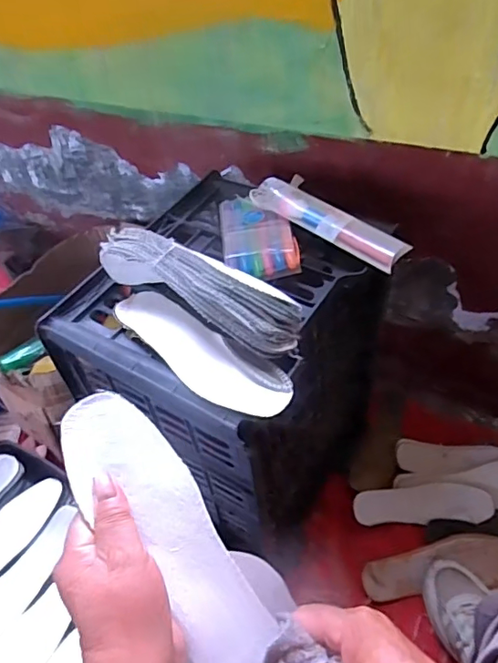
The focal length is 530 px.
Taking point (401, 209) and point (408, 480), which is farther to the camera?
point (408, 480)

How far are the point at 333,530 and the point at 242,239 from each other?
509 millimetres

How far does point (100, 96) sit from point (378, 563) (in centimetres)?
86.0

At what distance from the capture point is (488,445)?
0.919 m

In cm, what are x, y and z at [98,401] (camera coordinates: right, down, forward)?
(-10.0, 4.6, 35.4)

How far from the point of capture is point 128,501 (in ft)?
1.119

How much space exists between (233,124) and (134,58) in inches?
6.75

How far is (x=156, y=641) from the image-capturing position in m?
0.290

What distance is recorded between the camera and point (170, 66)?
76.8 centimetres

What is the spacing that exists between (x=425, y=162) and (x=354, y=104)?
12.0cm

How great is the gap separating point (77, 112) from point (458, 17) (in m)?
0.619

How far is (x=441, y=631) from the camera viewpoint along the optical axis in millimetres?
736

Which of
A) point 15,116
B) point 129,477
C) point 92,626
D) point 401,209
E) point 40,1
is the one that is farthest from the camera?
point 40,1

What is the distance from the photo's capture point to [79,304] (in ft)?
1.956

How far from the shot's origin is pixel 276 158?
792mm

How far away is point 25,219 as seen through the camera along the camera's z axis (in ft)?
3.936

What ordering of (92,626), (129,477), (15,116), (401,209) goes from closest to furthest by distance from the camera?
(92,626), (129,477), (401,209), (15,116)

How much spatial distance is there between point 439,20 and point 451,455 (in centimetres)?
66.3

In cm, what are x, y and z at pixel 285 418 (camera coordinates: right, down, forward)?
(4.0, 9.6, 58.8)

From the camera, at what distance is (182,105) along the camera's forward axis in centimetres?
80.2

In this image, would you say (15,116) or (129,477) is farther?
(15,116)

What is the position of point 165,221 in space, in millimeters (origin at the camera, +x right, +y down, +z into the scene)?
(-107, -141, 685)

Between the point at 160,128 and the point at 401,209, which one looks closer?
the point at 401,209
